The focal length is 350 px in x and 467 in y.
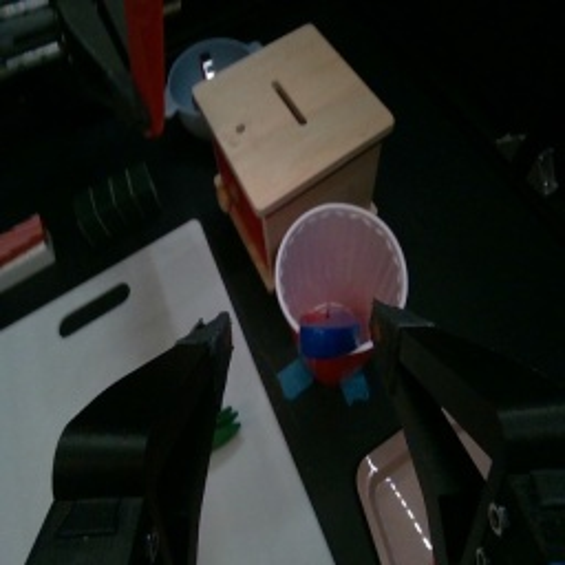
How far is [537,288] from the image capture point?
1.215ft

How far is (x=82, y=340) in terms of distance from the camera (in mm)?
378

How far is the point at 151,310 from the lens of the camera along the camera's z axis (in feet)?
1.272

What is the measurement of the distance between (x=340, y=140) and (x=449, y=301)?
17.8 cm

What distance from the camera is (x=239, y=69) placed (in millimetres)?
371

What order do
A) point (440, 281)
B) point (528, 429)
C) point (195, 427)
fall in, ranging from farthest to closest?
1. point (440, 281)
2. point (195, 427)
3. point (528, 429)

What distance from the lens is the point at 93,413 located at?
3.10 inches

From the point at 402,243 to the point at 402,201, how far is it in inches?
1.90

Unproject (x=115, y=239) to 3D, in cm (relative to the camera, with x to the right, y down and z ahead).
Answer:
(-20.7, -4.2, 43.2)

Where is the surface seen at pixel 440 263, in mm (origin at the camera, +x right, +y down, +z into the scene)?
(181, -17, 391)

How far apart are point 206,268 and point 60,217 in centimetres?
21.5

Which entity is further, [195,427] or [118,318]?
[118,318]

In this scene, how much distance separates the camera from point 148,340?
37.3 centimetres

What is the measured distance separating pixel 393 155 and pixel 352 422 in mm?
274

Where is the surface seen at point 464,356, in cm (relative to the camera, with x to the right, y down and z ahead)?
(5.0, 1.5, 9.4)

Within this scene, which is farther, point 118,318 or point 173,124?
point 173,124

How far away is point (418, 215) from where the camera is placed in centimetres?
41.9

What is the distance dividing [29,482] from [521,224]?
0.561 metres

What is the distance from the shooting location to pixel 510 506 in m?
0.068

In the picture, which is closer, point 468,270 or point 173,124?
point 468,270

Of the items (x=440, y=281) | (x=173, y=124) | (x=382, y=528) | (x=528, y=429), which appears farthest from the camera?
(x=173, y=124)

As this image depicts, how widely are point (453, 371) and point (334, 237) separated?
22.3 cm

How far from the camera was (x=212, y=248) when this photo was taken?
418 mm
